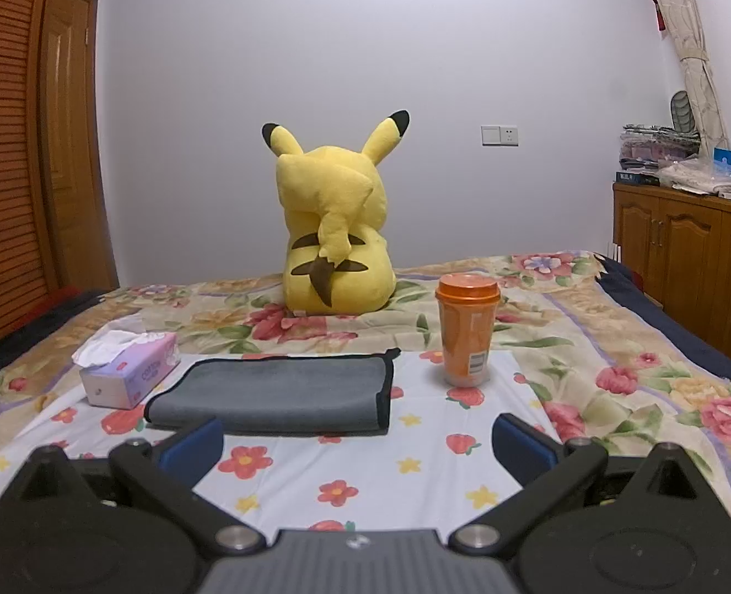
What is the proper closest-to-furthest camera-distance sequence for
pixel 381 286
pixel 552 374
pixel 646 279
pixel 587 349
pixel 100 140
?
pixel 552 374 → pixel 587 349 → pixel 381 286 → pixel 646 279 → pixel 100 140

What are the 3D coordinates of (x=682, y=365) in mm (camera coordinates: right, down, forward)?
(512, 100, 504)

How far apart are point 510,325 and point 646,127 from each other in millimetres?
1387

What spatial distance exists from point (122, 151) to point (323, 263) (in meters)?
1.644

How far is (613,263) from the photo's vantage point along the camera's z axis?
97.9 cm

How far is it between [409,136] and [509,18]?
79.0 centimetres

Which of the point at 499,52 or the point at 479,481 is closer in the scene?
the point at 479,481

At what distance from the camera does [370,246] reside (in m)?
0.858

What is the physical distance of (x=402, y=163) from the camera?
172.0cm

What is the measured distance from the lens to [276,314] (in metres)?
0.886

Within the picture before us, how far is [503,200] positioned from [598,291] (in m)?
0.977

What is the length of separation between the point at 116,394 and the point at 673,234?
5.732 ft

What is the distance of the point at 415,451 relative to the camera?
38.7 cm

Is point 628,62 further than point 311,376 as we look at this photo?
Yes

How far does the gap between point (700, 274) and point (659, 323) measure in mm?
724

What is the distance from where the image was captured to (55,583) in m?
0.033

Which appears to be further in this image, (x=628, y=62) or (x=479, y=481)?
(x=628, y=62)

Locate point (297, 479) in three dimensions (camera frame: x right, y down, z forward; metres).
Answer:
(-0.064, 0.171, 0.355)

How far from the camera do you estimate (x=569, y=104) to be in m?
1.574

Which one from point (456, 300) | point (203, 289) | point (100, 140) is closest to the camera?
point (456, 300)

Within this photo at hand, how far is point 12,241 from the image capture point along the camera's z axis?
73.2 centimetres

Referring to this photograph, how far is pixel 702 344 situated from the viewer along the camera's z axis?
564 mm

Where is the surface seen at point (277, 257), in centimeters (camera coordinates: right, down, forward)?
(-40.9, -18.8, 186.4)
